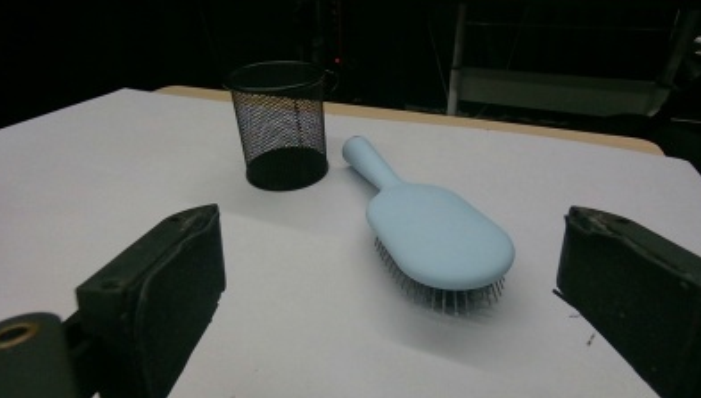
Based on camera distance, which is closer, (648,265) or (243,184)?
(648,265)

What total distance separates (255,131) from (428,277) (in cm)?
20.1

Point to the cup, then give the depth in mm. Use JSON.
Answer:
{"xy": [279, 134], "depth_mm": 332}

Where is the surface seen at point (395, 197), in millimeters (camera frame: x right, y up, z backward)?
(32, 1, -280)

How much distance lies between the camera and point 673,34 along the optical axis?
5.146ft

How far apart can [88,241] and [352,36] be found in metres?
1.72

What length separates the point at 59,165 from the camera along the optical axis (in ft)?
1.40

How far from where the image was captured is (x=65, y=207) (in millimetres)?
352

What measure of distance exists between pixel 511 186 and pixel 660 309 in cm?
30.9

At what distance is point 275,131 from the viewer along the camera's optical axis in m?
0.33

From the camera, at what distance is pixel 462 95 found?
5.585 ft

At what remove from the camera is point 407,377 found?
0.660 ft

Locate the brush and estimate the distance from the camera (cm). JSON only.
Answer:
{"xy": [428, 225], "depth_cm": 24.3}

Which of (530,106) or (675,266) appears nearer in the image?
(675,266)

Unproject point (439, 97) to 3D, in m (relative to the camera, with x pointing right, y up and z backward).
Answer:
(0.481, 0.547, -2.078)

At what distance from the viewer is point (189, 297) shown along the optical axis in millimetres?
77

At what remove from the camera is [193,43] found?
1.56m

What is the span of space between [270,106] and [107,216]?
0.17 meters

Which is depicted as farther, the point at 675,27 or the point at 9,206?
the point at 675,27
